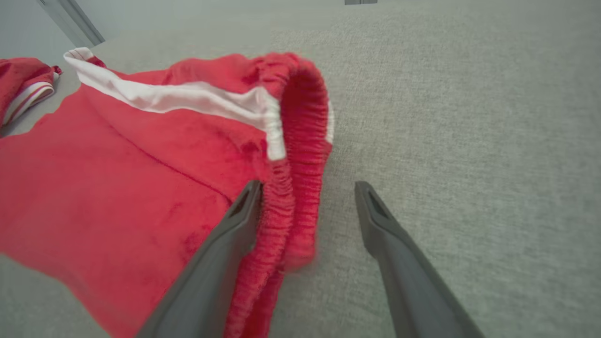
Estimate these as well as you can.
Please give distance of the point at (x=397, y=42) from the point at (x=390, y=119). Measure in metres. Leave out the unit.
0.091

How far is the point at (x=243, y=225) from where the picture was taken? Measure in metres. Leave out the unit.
0.082

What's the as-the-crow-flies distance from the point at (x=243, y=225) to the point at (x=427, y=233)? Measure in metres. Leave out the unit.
0.074

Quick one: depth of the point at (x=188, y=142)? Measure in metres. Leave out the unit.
0.148

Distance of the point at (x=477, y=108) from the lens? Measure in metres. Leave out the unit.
0.127

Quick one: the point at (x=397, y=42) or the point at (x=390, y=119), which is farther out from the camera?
point at (x=397, y=42)

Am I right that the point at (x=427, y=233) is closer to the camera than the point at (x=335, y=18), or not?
yes

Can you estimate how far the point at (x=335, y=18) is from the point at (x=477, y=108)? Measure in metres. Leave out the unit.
0.181

